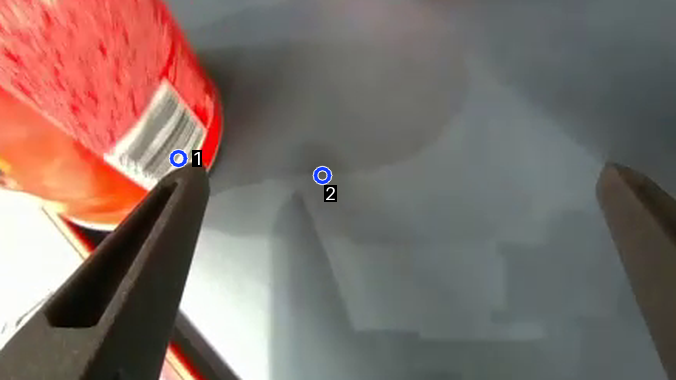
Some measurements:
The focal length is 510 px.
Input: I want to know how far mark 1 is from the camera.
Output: 14.6 cm
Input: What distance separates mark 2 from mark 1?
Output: 4.6 cm
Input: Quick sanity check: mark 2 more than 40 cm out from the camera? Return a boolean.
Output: false
